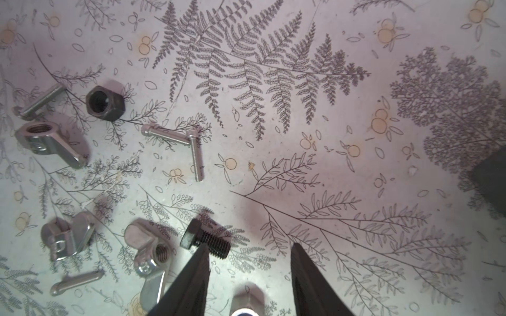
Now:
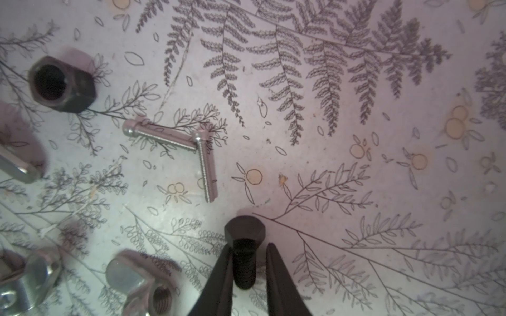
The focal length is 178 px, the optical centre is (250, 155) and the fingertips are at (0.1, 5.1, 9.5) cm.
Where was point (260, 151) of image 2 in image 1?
[234, 145]
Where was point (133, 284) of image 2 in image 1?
[142, 241]
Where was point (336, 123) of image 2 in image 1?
[289, 124]
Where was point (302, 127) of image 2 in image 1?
[264, 127]
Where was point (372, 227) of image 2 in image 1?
[321, 202]
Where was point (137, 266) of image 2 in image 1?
[146, 230]
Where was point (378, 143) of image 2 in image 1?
[321, 137]
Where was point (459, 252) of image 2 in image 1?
[393, 223]
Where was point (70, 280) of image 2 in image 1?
[99, 241]
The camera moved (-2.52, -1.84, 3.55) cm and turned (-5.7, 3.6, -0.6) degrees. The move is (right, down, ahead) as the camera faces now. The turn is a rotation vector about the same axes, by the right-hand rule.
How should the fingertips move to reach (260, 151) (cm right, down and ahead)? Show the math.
Same point in image 1: (234, 145)
Lens distortion: small
Corrected for the turn = (234, 145) rotated by (5.7, -3.6, 0.6) degrees = (223, 127)
Parallax in x = 223 − 260 = -37 px
Pixels from centre = 223 − 250 = -27 px
Depth = (focal length × move right − pixels from centre × move ahead) ÷ parallax = (178 × (-2.52) − (-27) × 3.55) ÷ (-37) = (-448.56 − (-95.85)) ÷ (-37) = -352.71 ÷ (-37) = 9.5 cm
Right of the camera = (x − centre x) × depth ÷ focal length = (260 − 250) × 9.5 ÷ 178 = 0.5 cm
Down from the camera = (y − centre y) × depth ÷ focal length = (151 − 155) × 9.5 ÷ 178 = -0.2 cm
From the fingertips = (right, down, depth) − fingertips = (0.5, -0.2, 9.5) − (0.1, 5.1, 9.5) = (0.4, -5.3, 0.0) cm
Would closing now pinch that exact spot? no
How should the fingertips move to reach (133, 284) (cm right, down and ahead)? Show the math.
Same point in image 1: (142, 241)
Lens distortion: small
Corrected for the turn = (142, 241) rotated by (5.7, -3.6, 0.6) degrees = (130, 222)
Parallax in y = 222 − 284 = -62 px
Pixels from centre = 222 − 155 = 67 px
Depth = (focal length × move down − pixels from centre × move ahead) ÷ parallax = (178 × (-1.84) − 67 × 3.55) ÷ (-62) = (-327.52 − 237.85) ÷ (-62) = -565.37 ÷ (-62) = 9.1 cm
Right of the camera ≈ -6.0 cm
Down from the camera ≈ 6.2 cm
From the fingertips = (right, down, depth) − fingertips = (-6.0, 6.2, 9.1) − (0.1, 5.1, 9.5) = (-6.1, 1.1, -0.4) cm
Would closing now pinch that exact spot? no
